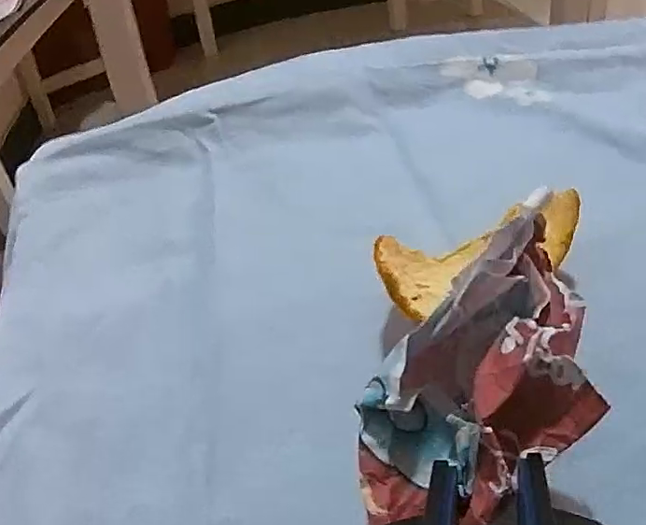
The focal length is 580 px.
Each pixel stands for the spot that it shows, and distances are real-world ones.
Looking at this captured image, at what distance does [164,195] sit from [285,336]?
102mm

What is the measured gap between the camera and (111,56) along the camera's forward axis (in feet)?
2.129

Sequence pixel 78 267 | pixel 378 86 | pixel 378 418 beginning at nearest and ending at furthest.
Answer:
pixel 378 418 → pixel 78 267 → pixel 378 86

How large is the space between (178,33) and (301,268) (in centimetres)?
173.6

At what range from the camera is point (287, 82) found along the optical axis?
0.923 ft

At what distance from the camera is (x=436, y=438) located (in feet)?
0.396

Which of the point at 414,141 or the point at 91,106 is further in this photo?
the point at 91,106

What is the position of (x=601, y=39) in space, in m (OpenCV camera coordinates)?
(0.153, -0.136, 0.291)

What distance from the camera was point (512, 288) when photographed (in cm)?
12.6

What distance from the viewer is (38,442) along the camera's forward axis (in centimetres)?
15.8

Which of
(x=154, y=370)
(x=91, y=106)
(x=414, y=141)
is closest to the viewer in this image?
(x=154, y=370)

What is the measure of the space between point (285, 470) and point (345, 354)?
0.136 ft

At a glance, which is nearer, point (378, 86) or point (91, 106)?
point (378, 86)

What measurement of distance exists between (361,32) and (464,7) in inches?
13.92

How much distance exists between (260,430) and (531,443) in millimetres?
79

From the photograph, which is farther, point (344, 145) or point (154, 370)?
point (344, 145)

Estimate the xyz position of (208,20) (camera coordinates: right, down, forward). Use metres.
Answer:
(-0.376, -0.713, 1.595)

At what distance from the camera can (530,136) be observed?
0.242m

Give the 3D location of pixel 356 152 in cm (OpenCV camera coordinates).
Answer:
(1.3, -4.8, 25.1)

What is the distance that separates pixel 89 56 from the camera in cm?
154.7

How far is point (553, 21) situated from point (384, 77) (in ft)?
1.942

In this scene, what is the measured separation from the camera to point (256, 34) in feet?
5.619

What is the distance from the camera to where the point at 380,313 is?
0.604 feet
